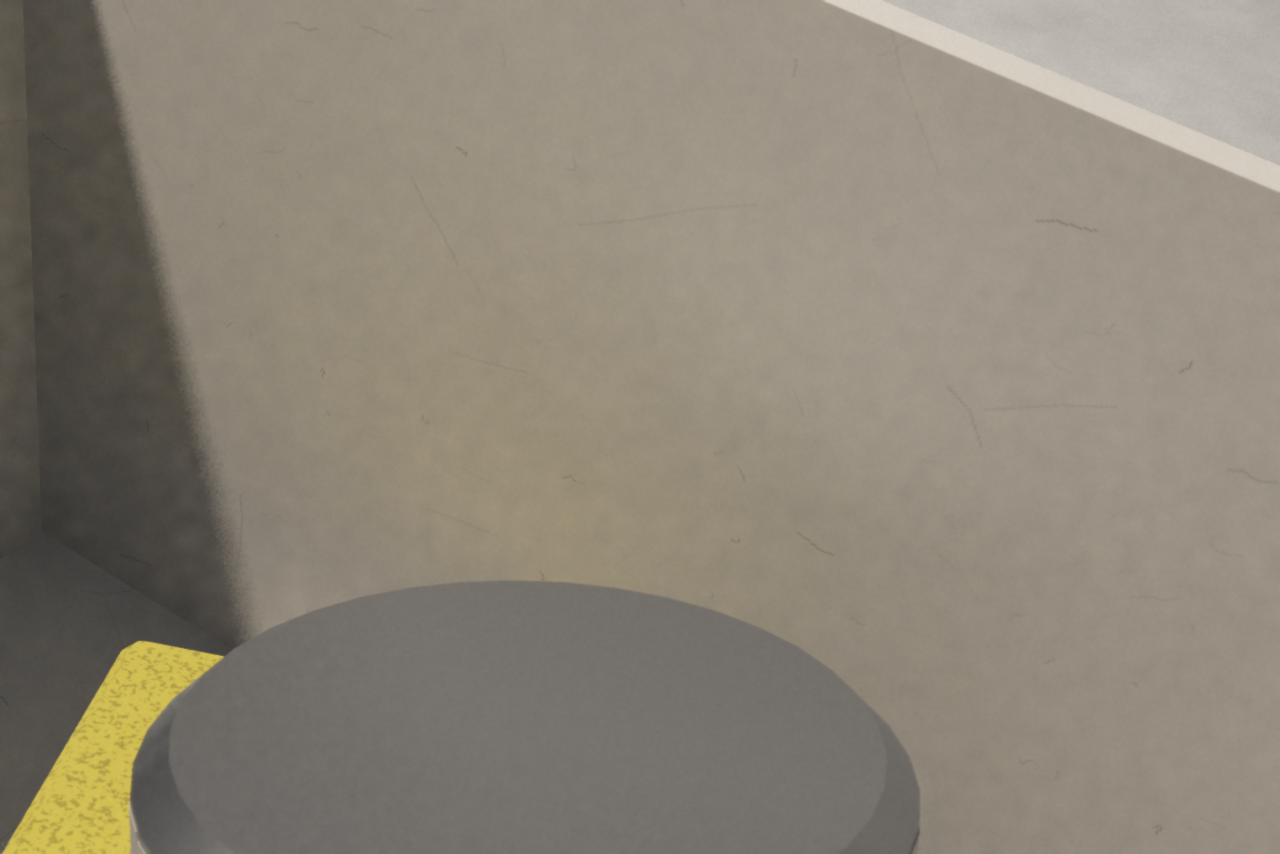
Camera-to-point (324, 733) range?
roughly 207 millimetres
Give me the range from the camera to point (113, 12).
roughly 297 millimetres
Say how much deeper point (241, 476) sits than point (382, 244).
roughly 45 millimetres
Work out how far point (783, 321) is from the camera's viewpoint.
roughly 256 millimetres
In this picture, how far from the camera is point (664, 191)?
roughly 257 millimetres
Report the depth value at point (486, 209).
roughly 275 millimetres
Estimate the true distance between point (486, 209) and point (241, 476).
roughly 85 millimetres
